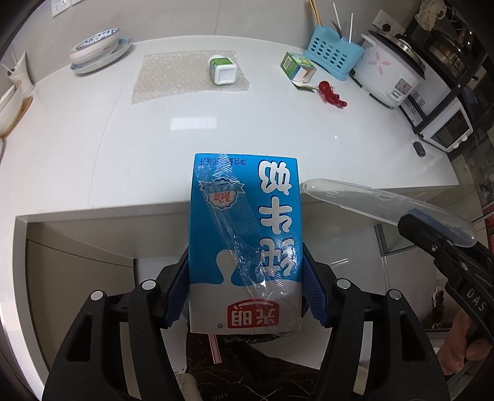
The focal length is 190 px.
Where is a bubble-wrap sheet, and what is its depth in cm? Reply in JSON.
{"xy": [175, 72], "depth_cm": 30.2}
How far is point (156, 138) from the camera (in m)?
0.237
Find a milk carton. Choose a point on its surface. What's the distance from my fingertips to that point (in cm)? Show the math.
Where the fingertips would meet: pixel (245, 252), depth ~ 13.1 cm
Milk carton: pixel (246, 221), depth ~ 10.2 cm
Forward = object depth - fingertip depth = 10.2 - 13.1 = -2.9 cm
Right of the fingertips ~ 0.1 cm
Down from the fingertips ~ -2.4 cm
Distance = sqrt(forward**2 + right**2 + down**2) = sqrt((-2.9)**2 + 0.1**2 + (-2.4)**2) = 3.8 cm
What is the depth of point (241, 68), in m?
0.345
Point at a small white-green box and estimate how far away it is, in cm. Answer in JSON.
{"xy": [295, 66], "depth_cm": 33.0}
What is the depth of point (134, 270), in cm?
85.4
